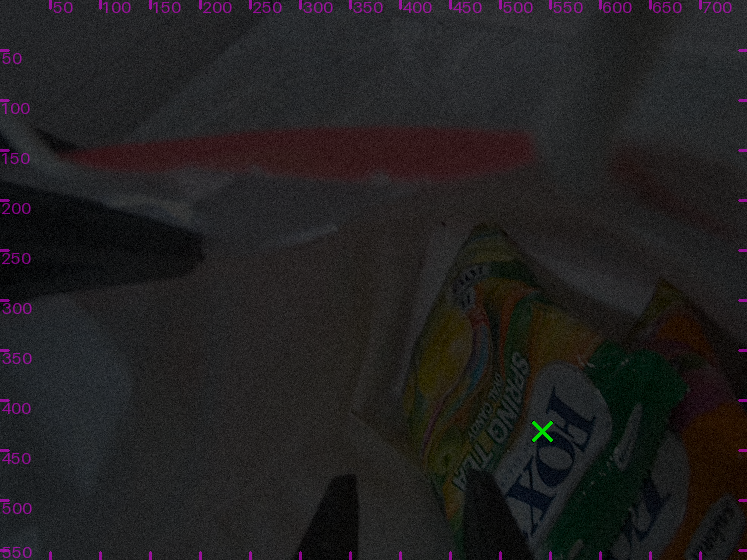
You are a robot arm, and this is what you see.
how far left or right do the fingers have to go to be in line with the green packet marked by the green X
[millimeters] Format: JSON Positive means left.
{"left_mm": -52}
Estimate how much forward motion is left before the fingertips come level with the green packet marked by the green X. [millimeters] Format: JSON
{"result_mm": 75}
